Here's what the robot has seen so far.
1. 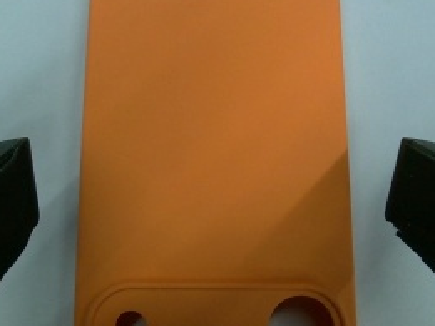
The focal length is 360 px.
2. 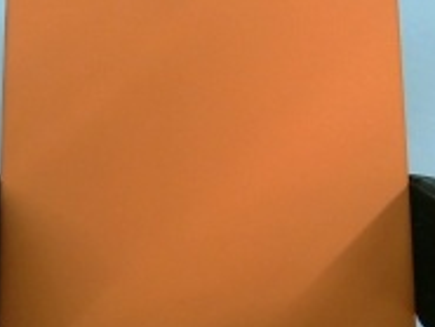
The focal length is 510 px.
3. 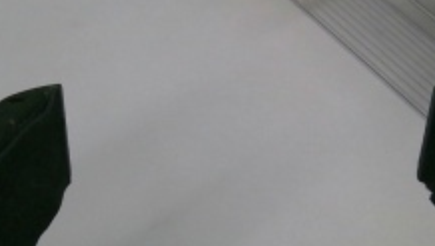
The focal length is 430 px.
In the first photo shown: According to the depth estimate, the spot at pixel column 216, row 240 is 10.0 cm from the camera.
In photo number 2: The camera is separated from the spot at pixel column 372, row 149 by 8.9 cm.
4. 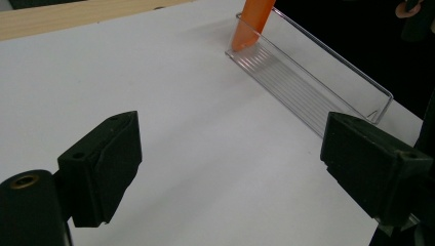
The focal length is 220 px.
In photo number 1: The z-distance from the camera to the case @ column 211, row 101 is 9.8 cm.
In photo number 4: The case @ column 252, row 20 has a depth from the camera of 38.1 cm.
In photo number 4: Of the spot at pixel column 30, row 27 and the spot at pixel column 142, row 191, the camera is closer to the spot at pixel column 142, row 191.
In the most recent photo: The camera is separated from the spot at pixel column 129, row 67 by 32.9 cm.
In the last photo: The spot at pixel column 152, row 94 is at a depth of 31.2 cm.
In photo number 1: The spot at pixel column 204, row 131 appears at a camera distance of 10.2 cm.
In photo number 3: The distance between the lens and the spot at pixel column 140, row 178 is 26.5 cm.
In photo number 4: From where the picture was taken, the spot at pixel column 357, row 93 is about 41.3 cm away.
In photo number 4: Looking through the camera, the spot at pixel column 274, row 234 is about 24.7 cm away.
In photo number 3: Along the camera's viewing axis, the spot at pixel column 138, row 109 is 29.1 cm out.
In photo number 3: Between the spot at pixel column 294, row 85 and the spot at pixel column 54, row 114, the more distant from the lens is the spot at pixel column 294, row 85.
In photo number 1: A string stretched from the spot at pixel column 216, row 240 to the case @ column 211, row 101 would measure 3.8 cm.
